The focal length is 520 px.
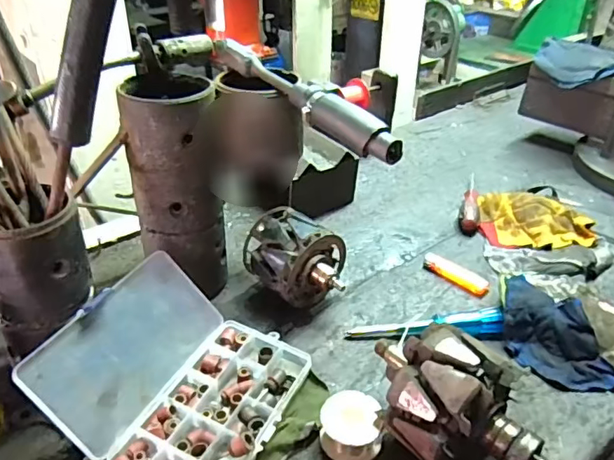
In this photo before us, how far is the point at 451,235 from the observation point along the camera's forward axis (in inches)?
28.08

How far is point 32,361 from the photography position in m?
0.410

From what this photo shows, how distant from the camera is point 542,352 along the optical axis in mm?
533

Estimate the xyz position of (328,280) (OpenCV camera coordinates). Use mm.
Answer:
(22, 52, 548)

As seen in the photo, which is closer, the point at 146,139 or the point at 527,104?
the point at 146,139

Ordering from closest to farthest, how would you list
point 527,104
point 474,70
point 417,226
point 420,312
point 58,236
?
point 58,236, point 420,312, point 417,226, point 527,104, point 474,70

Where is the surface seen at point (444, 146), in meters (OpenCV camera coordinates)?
(0.253, -0.154, 0.960)

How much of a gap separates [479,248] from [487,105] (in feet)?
1.895

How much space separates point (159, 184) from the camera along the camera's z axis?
1.631 feet

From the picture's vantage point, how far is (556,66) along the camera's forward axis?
853 millimetres

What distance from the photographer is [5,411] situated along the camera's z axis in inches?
17.64

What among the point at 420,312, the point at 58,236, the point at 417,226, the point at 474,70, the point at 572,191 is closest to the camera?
the point at 58,236

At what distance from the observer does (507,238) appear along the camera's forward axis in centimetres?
69.7

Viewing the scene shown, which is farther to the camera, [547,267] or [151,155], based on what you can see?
[547,267]

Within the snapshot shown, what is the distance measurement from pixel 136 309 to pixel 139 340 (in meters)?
0.029

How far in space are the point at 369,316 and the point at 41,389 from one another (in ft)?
1.067

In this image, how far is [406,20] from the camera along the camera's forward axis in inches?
42.74

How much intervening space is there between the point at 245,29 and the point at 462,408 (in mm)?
822

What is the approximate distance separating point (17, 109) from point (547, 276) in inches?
23.13

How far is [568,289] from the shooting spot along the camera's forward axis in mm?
607

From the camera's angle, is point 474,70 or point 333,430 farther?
point 474,70

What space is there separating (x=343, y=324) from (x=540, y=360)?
7.95 inches

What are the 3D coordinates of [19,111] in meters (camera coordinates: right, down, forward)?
(-0.257, -0.106, 0.468)
